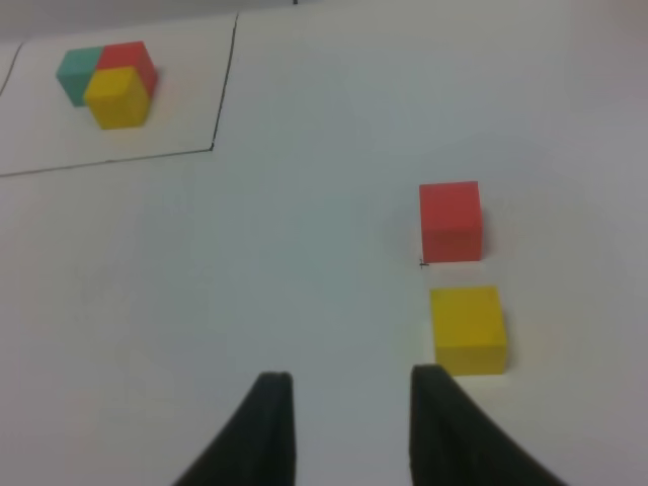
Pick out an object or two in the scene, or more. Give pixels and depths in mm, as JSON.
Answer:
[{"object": "yellow cube", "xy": [468, 329], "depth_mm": 359}, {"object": "red cube", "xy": [451, 220], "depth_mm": 408}]

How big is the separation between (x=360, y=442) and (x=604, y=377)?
0.487 feet

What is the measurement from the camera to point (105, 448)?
0.387m

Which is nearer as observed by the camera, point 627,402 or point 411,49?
point 627,402

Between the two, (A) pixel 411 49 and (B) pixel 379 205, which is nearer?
(B) pixel 379 205

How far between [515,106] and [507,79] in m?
0.037

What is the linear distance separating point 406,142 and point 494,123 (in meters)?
0.074

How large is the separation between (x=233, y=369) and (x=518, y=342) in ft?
0.604

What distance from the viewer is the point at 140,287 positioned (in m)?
0.464

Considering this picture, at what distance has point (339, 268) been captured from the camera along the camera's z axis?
0.446m

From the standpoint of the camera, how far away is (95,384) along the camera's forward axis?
1.368 ft

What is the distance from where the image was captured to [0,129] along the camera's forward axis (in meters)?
0.620

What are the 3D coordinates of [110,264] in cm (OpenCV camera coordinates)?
(-16.7, 1.6, 48.3)

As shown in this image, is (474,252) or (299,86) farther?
(299,86)

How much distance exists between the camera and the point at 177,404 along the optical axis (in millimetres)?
398

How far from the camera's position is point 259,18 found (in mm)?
678

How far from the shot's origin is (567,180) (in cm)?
46.5

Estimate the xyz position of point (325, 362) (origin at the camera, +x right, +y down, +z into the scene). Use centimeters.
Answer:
(0.0, 7.7, 40.0)
